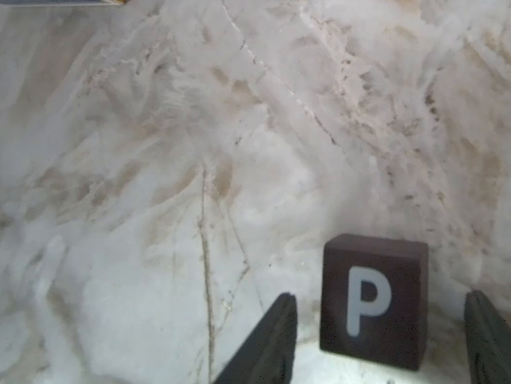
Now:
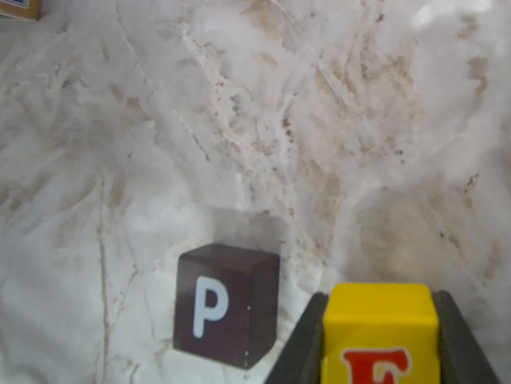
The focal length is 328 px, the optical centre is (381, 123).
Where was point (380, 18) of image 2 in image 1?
out of view
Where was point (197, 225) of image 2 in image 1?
[323, 215]
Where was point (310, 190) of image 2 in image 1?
[462, 171]
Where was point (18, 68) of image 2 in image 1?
[101, 55]
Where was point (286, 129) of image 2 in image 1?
[430, 106]
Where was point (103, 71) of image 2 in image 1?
[203, 54]
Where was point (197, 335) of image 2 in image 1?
[352, 333]
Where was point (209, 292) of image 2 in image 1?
[366, 284]
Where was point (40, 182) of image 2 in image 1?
[127, 175]
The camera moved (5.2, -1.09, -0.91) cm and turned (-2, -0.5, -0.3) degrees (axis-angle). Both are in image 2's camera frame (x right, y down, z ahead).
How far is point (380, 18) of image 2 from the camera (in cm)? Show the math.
Same point in image 1: out of view, so can't triangulate
Estimated depth ≈ 11.1 cm
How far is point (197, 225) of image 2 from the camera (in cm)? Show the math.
Same point in image 1: (323, 215)
Lens distortion: small, but non-square pixels can throw off triangulation
Estimated depth ≈ 12.9 cm
